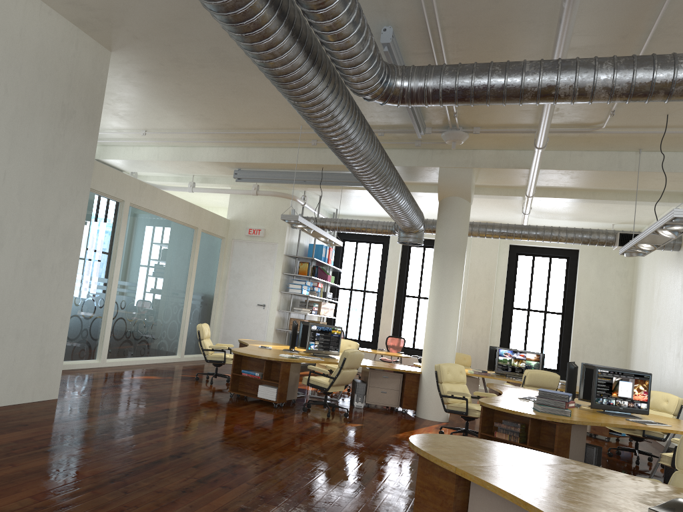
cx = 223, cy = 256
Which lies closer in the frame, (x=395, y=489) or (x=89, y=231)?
(x=395, y=489)

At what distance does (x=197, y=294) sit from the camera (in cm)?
1384

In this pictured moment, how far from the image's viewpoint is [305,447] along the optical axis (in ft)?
21.2

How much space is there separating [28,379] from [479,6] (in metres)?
6.05

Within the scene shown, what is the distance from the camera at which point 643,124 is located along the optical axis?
7.60 m

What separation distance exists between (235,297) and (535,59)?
939 cm

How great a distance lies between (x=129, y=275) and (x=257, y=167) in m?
3.25

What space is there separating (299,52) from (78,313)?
672 centimetres

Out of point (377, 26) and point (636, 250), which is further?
point (636, 250)

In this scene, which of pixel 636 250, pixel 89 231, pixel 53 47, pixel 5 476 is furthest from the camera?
pixel 89 231

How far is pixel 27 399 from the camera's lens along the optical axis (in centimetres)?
682

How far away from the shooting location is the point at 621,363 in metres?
14.1

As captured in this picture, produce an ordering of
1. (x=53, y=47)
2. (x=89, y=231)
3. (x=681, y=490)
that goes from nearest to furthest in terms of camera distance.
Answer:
(x=681, y=490)
(x=53, y=47)
(x=89, y=231)

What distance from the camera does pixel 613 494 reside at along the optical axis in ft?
10.1

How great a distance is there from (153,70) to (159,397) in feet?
14.9

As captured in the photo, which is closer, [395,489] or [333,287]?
[395,489]

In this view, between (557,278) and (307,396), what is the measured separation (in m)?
15.9

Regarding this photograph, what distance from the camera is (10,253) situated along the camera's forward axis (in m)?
6.38

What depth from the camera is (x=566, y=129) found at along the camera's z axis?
805 centimetres

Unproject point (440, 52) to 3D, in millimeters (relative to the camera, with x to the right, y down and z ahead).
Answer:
(2348, -2203, 6395)

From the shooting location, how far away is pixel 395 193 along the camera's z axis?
8.97 metres

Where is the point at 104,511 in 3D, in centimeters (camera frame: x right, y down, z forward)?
(-78, 167, 386)

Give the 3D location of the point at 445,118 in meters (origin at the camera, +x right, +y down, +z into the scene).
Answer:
(3.13, -1.95, 8.35)
